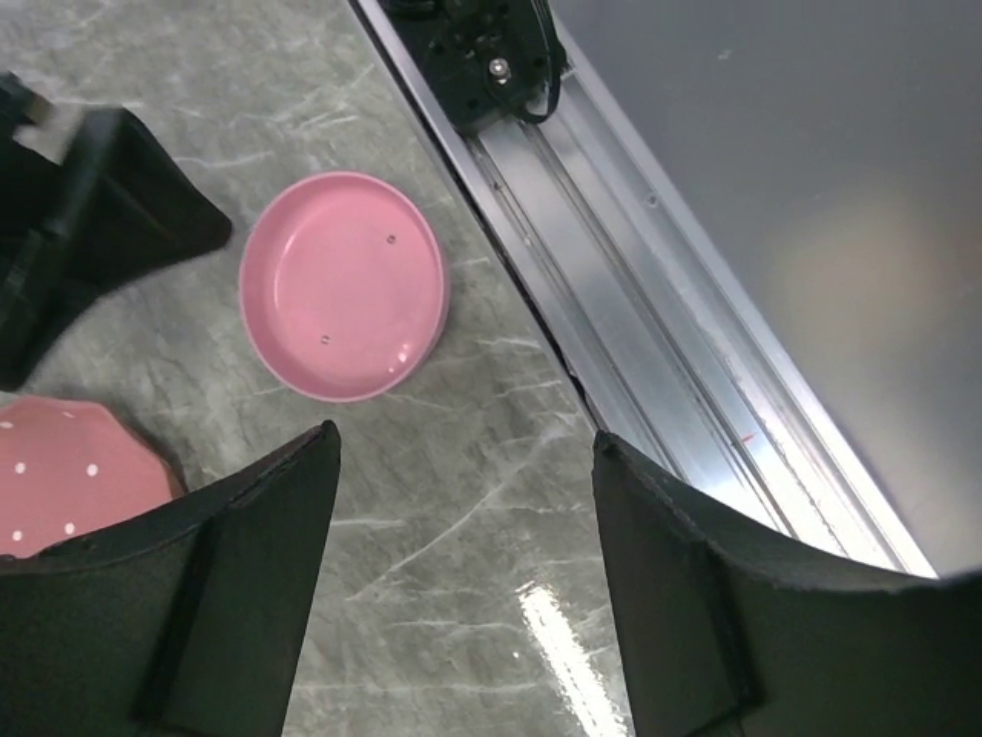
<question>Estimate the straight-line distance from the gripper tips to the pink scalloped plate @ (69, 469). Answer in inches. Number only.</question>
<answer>11.8</answer>
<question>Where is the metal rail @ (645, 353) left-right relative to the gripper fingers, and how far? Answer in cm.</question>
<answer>right: 7.9</answer>
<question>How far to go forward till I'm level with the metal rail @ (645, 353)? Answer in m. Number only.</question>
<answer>0.110</answer>
